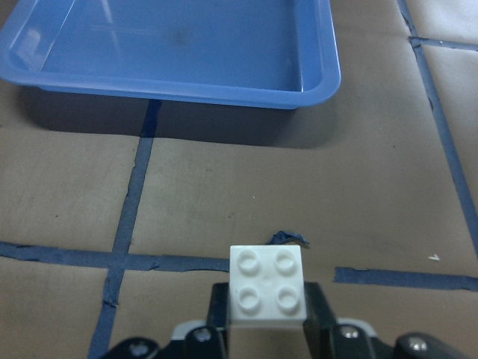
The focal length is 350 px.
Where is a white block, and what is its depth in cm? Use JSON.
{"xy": [266, 277], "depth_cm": 14.9}
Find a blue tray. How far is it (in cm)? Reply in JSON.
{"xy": [244, 52], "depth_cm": 31.9}
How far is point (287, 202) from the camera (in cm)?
24.4
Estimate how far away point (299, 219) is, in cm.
23.8
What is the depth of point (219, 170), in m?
0.25
